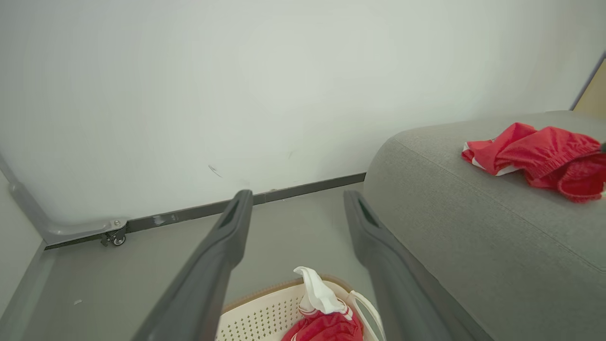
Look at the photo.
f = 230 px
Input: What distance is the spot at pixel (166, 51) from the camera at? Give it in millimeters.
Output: Estimated at 564 millimeters.
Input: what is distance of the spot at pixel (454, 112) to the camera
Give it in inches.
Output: It's 42.5 inches away.
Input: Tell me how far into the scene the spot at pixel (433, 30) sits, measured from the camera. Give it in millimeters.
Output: That's 806 millimeters.
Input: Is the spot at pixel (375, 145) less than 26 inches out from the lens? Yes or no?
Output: no
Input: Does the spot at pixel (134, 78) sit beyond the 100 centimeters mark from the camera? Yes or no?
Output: no
